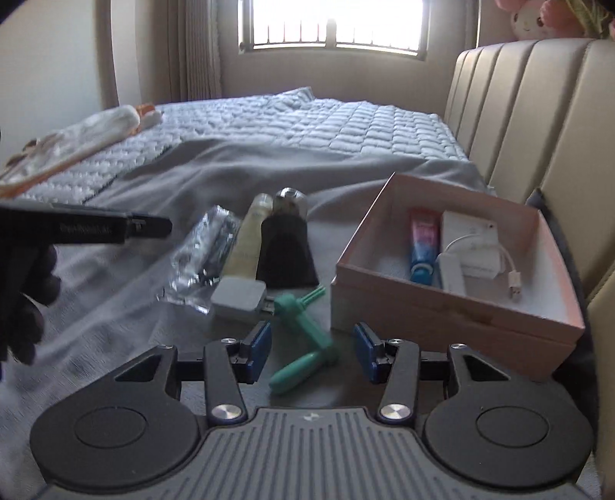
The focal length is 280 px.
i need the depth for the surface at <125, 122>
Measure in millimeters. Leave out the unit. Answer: 781
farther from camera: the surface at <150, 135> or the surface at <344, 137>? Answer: surface at <150, 135>
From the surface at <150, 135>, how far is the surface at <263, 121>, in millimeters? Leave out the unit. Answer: 392
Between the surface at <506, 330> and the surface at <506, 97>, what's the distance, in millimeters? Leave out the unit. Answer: 492
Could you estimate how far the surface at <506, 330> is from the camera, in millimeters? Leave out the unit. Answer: 159
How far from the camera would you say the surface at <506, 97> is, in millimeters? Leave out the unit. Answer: 391
